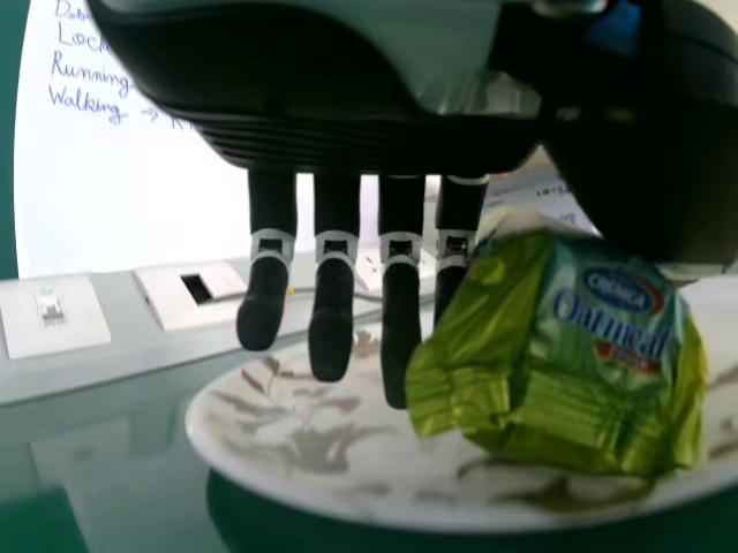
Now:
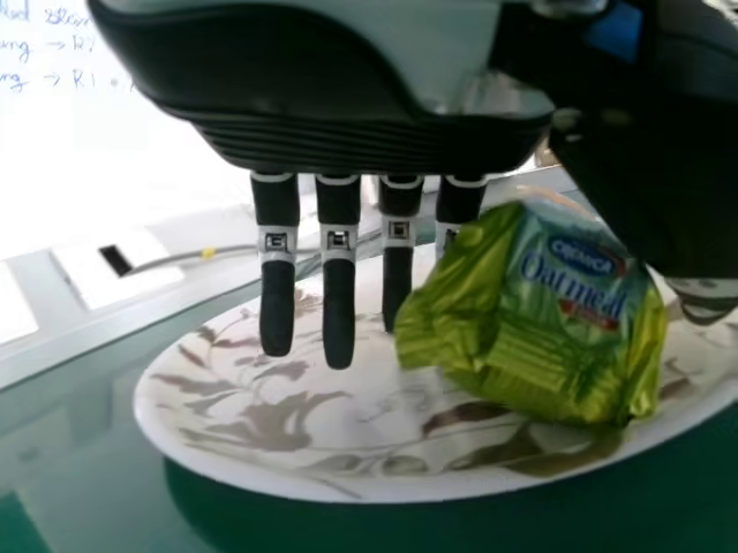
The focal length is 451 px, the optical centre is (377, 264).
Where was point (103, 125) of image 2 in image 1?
[196, 160]
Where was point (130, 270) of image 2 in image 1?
[210, 298]
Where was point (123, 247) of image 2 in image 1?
[205, 277]
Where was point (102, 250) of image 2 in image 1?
[184, 277]
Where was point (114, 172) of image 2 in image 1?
[204, 206]
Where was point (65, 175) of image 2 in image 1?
[155, 204]
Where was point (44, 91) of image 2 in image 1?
[141, 124]
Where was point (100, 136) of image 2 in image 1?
[193, 171]
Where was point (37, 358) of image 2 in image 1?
[107, 369]
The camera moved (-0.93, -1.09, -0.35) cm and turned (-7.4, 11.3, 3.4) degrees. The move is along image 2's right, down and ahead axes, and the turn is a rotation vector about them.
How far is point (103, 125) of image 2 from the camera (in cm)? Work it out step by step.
In image 1: (196, 160)
Lens distortion: too large to triangulate
Depth by eye ≈ 41.4 cm
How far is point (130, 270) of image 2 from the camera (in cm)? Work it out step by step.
In image 1: (210, 298)
Lens distortion: too large to triangulate
Depth by eye ≈ 35.5 cm
